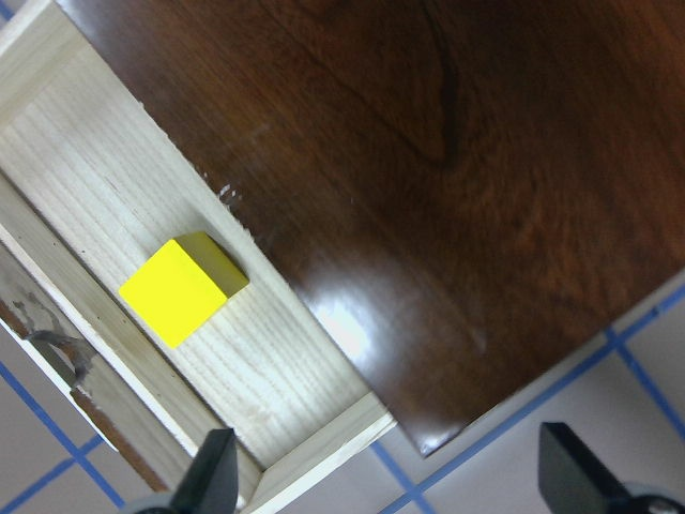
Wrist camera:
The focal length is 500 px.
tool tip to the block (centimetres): 17.9
